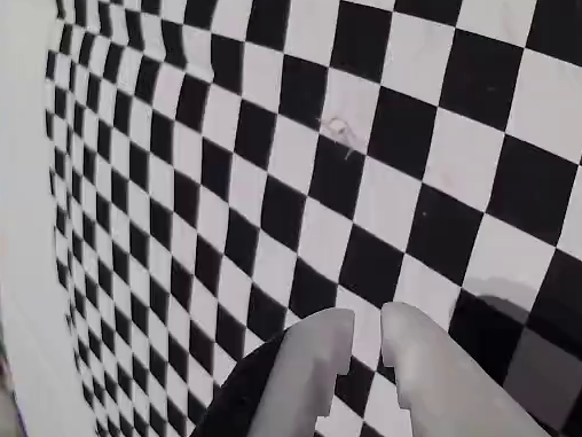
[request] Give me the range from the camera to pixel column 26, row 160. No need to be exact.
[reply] Close to 45 cm.
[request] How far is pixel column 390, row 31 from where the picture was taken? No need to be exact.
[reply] Approximately 16 cm.
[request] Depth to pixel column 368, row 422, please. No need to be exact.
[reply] 19 cm, roughly.
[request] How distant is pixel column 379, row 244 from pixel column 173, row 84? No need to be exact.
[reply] I get 12 cm.
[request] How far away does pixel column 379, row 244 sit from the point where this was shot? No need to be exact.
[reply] It's 17 cm away.
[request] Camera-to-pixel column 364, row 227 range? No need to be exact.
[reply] It's 18 cm away.
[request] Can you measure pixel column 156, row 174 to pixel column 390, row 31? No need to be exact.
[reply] I'd say 15 cm.
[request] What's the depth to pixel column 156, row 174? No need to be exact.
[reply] Roughly 27 cm.
